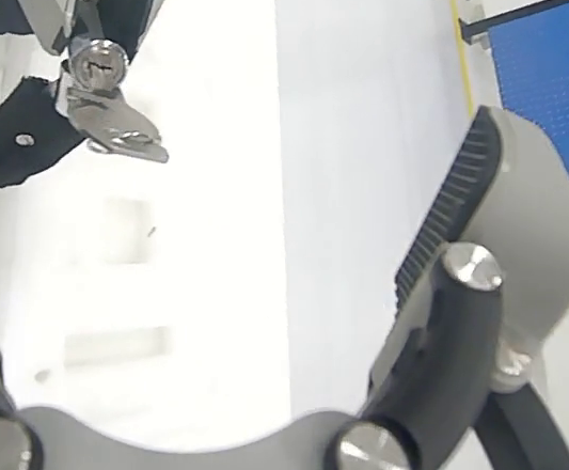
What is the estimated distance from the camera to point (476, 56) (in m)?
3.031

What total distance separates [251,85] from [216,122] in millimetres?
77

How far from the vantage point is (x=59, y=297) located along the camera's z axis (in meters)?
0.338

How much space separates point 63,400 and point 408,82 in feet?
8.014

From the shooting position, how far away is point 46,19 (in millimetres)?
153

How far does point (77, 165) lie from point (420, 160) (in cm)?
231.1

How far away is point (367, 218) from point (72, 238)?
1.807 metres

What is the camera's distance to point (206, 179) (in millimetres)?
473

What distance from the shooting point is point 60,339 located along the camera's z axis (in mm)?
337

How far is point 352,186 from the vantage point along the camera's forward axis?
2030 mm

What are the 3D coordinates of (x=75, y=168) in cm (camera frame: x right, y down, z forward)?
(-14.4, -4.4, 35.4)

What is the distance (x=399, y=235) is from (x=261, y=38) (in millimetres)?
1783

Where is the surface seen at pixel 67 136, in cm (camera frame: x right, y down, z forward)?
(-8.6, -3.8, 20.1)

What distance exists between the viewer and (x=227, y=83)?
21.09 inches

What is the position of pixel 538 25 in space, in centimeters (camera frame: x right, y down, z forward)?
(134.6, -109.4, 283.2)

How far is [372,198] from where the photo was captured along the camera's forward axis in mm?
2141

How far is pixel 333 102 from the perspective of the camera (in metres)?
1.979
